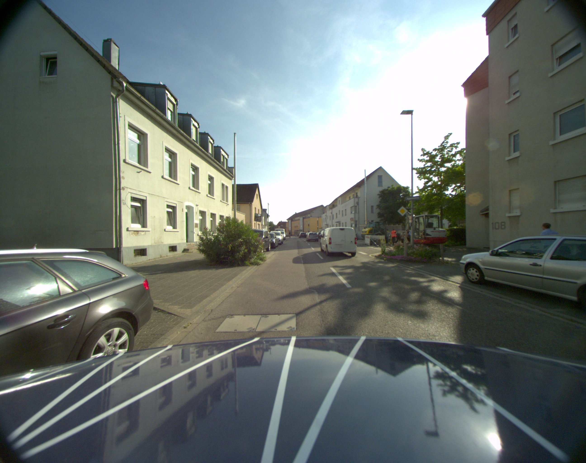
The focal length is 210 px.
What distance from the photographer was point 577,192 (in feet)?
25.1

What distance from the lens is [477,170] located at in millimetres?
15597

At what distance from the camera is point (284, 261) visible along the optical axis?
37.2ft

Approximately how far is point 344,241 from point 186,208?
36.5 ft

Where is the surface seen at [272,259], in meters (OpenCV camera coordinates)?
(-1.34, 1.57, 12.59)

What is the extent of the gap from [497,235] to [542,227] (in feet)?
6.62

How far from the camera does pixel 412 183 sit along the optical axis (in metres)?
11.6

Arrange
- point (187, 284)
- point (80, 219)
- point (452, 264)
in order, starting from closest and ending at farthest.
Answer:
point (187, 284) < point (80, 219) < point (452, 264)

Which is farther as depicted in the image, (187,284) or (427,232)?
(427,232)

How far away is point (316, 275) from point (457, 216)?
16.8 m

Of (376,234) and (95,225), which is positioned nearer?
(95,225)

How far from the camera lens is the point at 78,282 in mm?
2120

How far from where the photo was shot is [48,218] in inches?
332

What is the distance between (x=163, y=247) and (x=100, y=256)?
315 cm

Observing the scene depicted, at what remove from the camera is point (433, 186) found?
19.9 metres

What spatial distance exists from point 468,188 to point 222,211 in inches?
834

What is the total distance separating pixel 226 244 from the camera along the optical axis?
9.42m

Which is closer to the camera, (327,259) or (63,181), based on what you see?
(63,181)

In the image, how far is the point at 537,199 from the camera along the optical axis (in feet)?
29.0

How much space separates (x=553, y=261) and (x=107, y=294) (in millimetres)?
7479

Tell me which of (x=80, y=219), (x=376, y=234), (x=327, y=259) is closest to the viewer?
(x=80, y=219)

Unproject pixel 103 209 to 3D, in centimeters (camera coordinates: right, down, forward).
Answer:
(-774, -99, 837)

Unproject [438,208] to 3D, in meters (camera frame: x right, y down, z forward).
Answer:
(12.83, -2.23, 18.33)
